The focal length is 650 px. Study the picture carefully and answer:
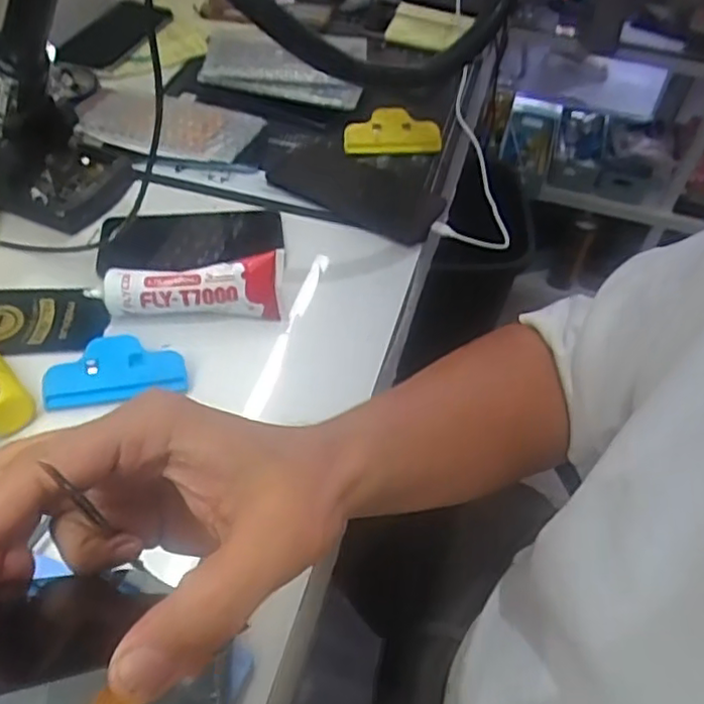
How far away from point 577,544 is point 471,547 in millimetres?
251

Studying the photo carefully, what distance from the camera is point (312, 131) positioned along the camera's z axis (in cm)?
73.0

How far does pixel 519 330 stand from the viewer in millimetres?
431

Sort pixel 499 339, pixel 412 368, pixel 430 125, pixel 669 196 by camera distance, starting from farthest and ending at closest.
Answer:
pixel 669 196
pixel 412 368
pixel 430 125
pixel 499 339

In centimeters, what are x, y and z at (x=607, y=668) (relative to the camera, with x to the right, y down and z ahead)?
(11.3, 14.0, 28.9)

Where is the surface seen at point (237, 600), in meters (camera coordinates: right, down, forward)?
(-0.035, 0.076, 0.199)

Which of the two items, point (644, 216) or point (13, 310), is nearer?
point (13, 310)

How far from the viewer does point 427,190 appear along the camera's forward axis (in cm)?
68.5

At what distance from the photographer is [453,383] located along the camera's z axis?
0.368 meters

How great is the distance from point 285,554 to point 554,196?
135.3cm

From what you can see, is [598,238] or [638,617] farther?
[598,238]

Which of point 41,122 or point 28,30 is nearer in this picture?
point 28,30

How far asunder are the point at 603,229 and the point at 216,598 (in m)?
1.428

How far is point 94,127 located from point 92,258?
0.218 meters

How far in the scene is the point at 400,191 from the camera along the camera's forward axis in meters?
0.688

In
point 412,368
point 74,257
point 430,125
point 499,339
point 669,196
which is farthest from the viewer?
point 669,196

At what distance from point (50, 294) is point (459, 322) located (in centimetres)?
67.2

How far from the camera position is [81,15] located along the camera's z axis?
2.898ft

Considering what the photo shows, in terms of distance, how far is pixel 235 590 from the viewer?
7.80 inches

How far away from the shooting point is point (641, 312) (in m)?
0.347

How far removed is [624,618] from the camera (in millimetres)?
282

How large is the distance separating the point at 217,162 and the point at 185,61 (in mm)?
314

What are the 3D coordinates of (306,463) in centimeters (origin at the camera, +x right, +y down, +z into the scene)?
(-1.8, 4.3, 25.1)
